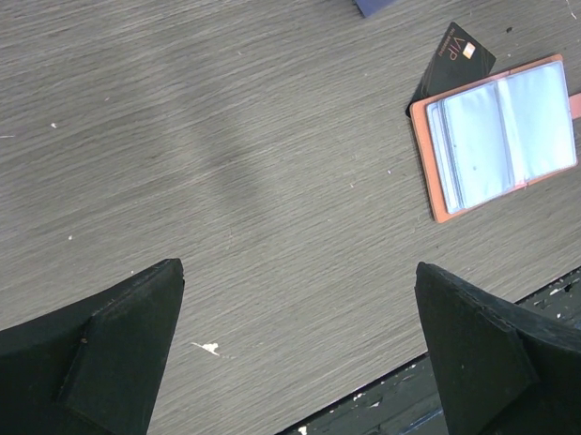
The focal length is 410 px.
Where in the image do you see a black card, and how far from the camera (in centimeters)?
(452,60), 32.6 centimeters

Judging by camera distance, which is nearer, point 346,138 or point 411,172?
point 346,138

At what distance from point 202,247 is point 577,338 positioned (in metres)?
0.257

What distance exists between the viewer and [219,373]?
1.053 ft

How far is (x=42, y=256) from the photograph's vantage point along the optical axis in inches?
10.70

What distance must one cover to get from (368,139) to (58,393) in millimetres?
282

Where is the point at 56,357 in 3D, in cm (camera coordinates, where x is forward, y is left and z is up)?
(7.4, 4.2, -2.5)

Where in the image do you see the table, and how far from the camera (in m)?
(189, 131), 0.283 m

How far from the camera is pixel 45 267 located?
274 millimetres

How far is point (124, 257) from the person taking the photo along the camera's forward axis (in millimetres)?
286

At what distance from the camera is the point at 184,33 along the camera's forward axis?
272 mm

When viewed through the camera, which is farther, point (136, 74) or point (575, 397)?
point (136, 74)

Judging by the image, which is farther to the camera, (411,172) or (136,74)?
(411,172)

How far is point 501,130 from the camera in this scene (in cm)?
33.6

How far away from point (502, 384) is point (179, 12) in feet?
0.913

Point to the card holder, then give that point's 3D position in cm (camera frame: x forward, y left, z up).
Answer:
(499, 136), at (33.6, -17.8, 6.9)

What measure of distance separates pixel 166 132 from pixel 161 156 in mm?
16

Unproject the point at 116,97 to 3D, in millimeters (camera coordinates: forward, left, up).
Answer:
(267, 113, 79)

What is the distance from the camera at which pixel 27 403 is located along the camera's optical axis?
67 mm

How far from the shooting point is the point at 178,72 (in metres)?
0.275
